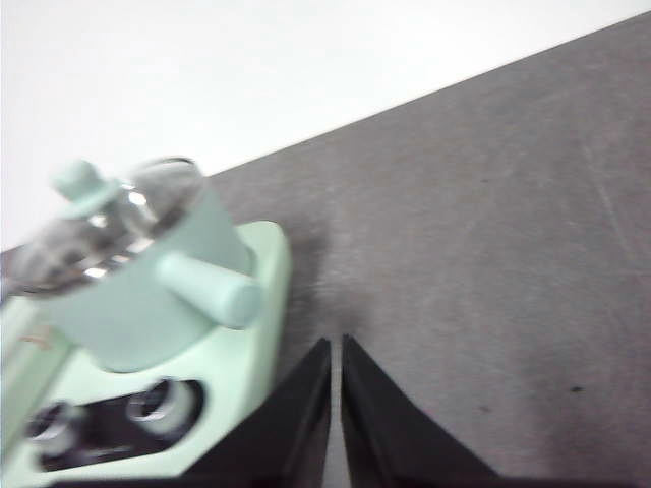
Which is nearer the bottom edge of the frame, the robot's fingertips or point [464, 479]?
point [464, 479]

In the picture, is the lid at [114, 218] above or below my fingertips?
above

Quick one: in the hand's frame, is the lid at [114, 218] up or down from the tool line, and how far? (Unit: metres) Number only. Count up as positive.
-0.030

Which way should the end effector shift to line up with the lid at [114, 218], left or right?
left

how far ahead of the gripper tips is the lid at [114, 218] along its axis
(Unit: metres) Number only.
0.209

